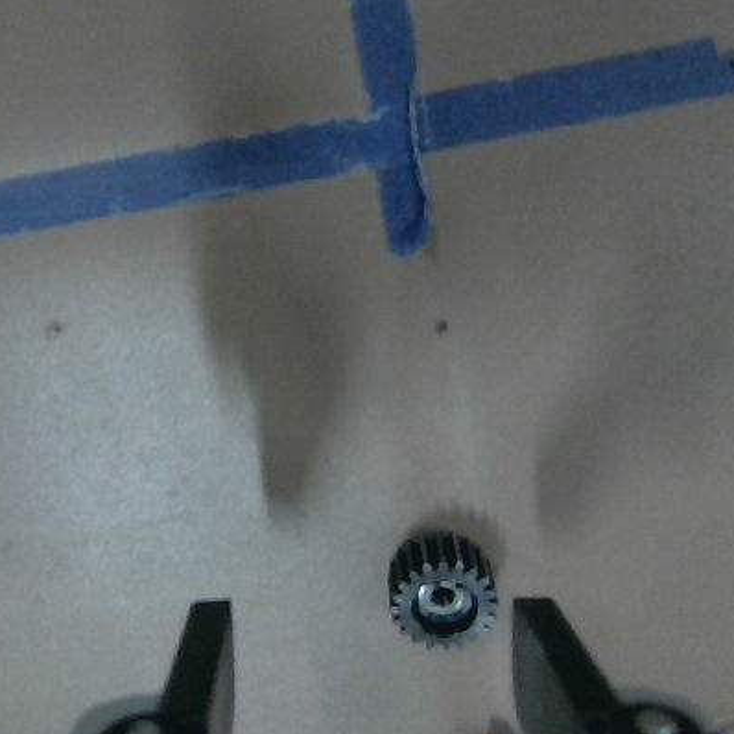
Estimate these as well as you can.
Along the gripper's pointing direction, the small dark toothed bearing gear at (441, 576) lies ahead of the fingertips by 0.6in.
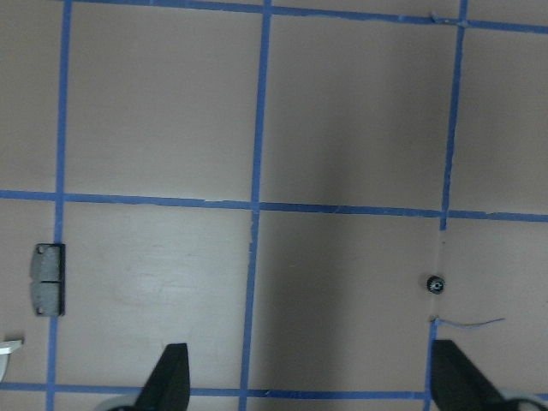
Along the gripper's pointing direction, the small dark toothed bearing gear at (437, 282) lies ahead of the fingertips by 13.5in.
